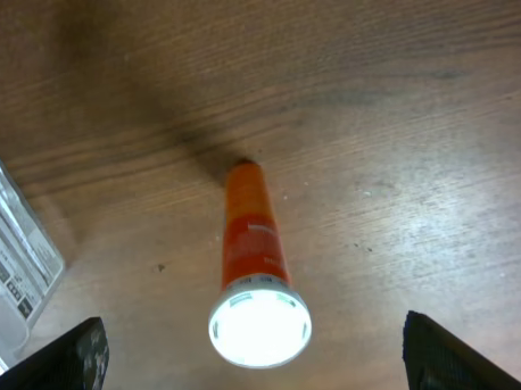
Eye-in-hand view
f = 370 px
> how much further does the gripper need to advance to be level with the glue stick at (261, 316)
around 2.1 centimetres
> The glue stick at (261, 316) sideways from the fingers: how far?
right: 0.6 centimetres
